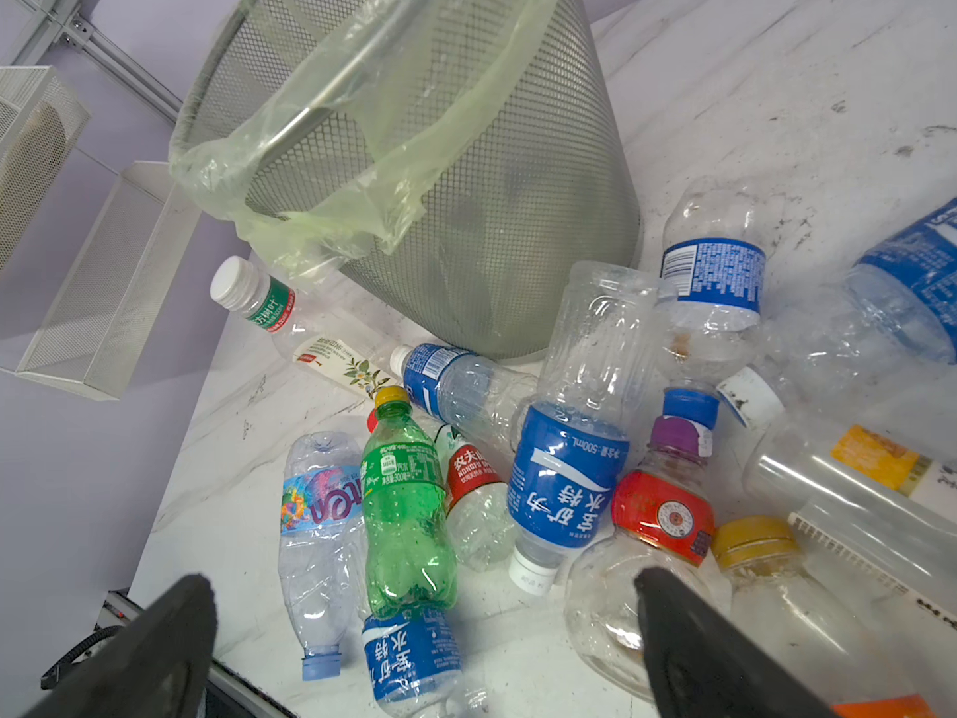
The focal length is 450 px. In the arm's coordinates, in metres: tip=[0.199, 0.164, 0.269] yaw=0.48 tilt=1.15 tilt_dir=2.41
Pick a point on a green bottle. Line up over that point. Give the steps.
Green bottle: pixel (411, 567)
Where the gripper would land: (681, 617)
Gap right in the image ≈ -0.132 m
Gap up in the image ≈ 0.027 m
Image right, in the arm's axes = (cos(yaw), sin(yaw)) = (cos(0.48), sin(0.48)) = (0.887, 0.462)
Image up, in the arm's axes = (-sin(yaw), cos(yaw)) = (-0.462, 0.887)
Move = gap right * image right + gap up * image up = -0.132 * (0.887, 0.462) + 0.027 * (-0.462, 0.887) = (-0.130, -0.037) m
New position = tip + move = (0.199, 0.164) + (-0.130, -0.037) = (0.069, 0.127) m
Length of the move = sqrt((-0.130)^2 + (-0.037)^2) = 0.135 m
Lined up before the move (within 0.02 m)? 0.135 >= 0.02, so no
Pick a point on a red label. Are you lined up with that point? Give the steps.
Red label: pixel (658, 509)
Where the gripper would land: (681, 617)
Gap right in the image ≈ 0.013 m, ignoring height (the point only appears left of the landing spot because of the viewpoint)
Gap up in the image ≈ 0.047 m
Image right, in the arm's axes = (cos(yaw), sin(yaw)) = (cos(0.48), sin(0.48)) = (0.887, 0.462)
Image up, in the arm's axes = (-sin(yaw), cos(yaw)) = (-0.462, 0.887)
Move = gap right * image right + gap up * image up = 0.013 * (0.887, 0.462) + 0.047 * (-0.462, 0.887) = (-0.010, 0.048) m
New position = tip + move = (0.199, 0.164) + (-0.010, 0.048) = (0.189, 0.212) m
Length of the move = sqrt((-0.010)^2 + 0.048^2) = 0.049 m
Lined up (within 0.02 m)? 0.049 >= 0.02, so no
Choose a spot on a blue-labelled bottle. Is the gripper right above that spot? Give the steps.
Blue-labelled bottle: pixel (605, 341)
Where the gripper would land: (681, 617)
Gap right in the image ≈ 0.015 m, ignoring height (the point only appears left of the landing spot because of the viewpoint)
Gap up in the image ≈ 0.134 m
Image right, in the arm's axes = (cos(yaw), sin(yaw)) = (cos(0.48), sin(0.48)) = (0.887, 0.462)
Image up, in the arm's axes = (-sin(yaw), cos(yaw)) = (-0.462, 0.887)
Move = gap right * image right + gap up * image up = 0.015 * (0.887, 0.462) + 0.134 * (-0.462, 0.887) = (-0.049, 0.126) m
New position = tip + move = (0.199, 0.164) + (-0.049, 0.126) = (0.150, 0.290) m
Length of the move = sqrt((-0.049)^2 + 0.126^2) = 0.135 m
Lined up (within 0.02 m)? 0.135 >= 0.02, so no
